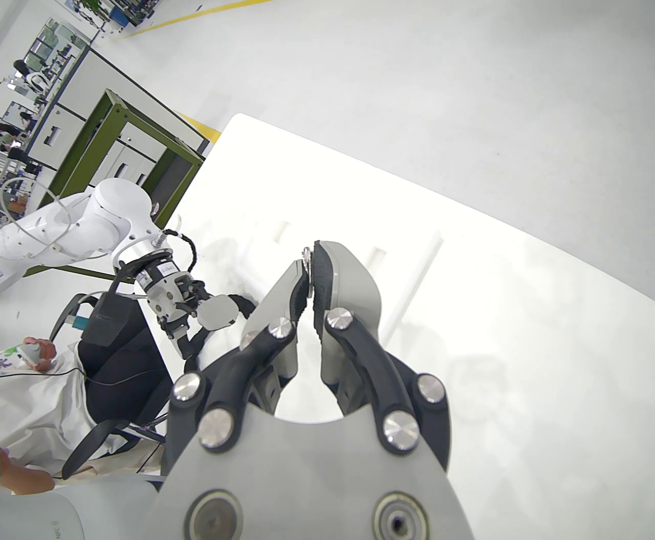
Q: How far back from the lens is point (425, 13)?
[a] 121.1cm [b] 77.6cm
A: [a] 121.1cm
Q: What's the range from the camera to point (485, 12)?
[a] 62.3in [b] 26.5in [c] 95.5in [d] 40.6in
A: [d] 40.6in
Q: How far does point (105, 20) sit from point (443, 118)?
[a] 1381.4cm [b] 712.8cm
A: [b] 712.8cm
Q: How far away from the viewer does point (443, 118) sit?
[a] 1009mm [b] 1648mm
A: [a] 1009mm
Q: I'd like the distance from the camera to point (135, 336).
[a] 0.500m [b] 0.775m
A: [b] 0.775m
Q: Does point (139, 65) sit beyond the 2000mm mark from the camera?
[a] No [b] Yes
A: [b] Yes
